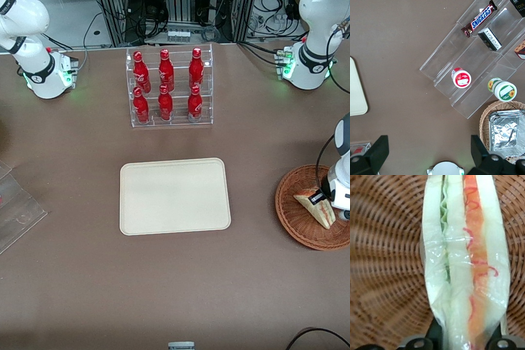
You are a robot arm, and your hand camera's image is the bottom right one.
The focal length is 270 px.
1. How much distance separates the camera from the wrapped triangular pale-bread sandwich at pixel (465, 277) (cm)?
about 15 cm
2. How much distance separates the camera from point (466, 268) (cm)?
about 15 cm
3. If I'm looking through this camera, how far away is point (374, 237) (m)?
about 0.25 m
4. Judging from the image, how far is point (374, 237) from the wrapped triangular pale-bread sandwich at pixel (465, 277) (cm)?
about 13 cm
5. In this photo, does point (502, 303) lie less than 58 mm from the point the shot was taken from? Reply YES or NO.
NO
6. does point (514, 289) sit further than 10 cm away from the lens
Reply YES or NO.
YES
